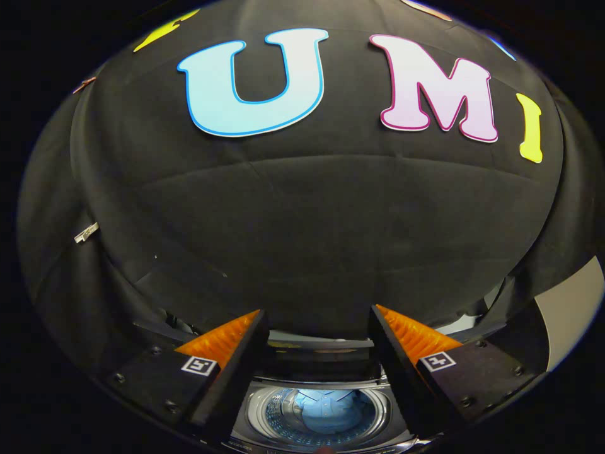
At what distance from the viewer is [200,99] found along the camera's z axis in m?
0.304

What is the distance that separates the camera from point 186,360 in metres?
0.064

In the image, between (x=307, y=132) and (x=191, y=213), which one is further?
(x=191, y=213)

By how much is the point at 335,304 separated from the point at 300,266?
22.0 cm

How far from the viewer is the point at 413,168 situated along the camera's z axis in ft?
1.264

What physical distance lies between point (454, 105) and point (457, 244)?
0.447m

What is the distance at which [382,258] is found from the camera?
20.19 inches

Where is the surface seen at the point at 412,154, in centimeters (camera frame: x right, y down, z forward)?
(22.9, -18.1, 36.9)

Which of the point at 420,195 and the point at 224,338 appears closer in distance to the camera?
the point at 224,338

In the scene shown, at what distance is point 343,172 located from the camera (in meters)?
0.399

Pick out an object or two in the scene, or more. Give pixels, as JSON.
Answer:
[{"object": "small light tag", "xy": [86, 232]}, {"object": "top-loading washing machine", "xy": [319, 388]}, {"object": "pale panel", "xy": [571, 312]}]

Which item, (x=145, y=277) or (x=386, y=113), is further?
(x=145, y=277)

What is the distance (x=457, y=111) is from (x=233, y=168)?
1.722ft

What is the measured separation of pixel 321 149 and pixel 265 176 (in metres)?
0.128

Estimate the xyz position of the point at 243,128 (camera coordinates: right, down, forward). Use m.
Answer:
(-0.118, -0.219, 0.351)

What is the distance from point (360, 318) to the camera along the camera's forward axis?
667mm

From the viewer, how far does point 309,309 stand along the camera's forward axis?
0.632 metres

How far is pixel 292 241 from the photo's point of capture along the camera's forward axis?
0.487 m
